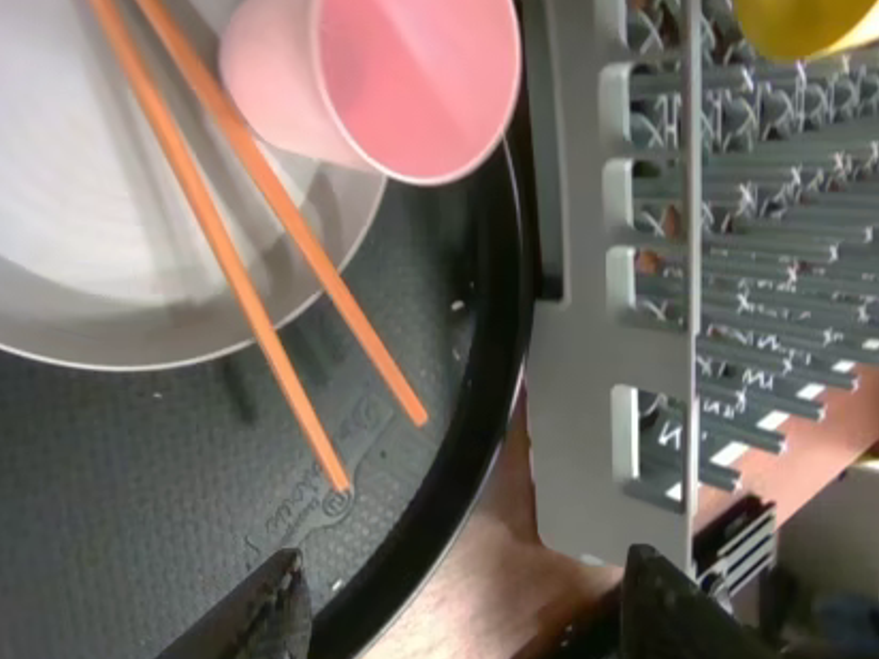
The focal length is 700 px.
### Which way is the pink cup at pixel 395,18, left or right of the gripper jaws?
Left

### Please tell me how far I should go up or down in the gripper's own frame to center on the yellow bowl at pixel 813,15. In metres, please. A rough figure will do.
Up: 0.07 m

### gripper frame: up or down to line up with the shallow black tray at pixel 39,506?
Down

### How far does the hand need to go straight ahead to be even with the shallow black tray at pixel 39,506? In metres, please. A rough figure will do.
0.12 m

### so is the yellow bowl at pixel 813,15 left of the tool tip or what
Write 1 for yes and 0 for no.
0

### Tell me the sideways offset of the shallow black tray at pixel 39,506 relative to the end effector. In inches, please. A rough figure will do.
Left: 6 in

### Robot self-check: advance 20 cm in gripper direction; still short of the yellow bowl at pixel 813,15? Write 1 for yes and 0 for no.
1

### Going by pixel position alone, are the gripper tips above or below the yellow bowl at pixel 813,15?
Below

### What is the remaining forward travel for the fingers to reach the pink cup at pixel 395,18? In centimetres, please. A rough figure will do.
17 cm

